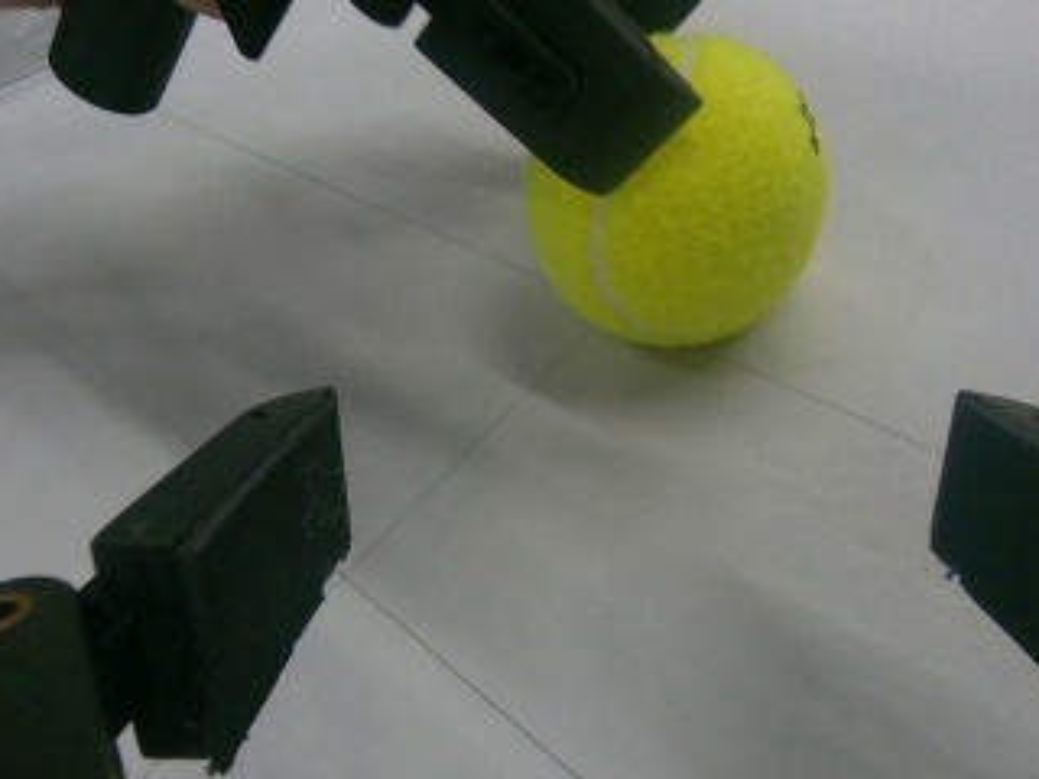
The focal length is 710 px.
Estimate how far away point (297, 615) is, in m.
0.081
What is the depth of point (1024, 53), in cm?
24.5
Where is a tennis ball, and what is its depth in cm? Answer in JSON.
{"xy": [673, 254], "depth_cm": 13.4}
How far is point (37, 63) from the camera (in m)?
0.346
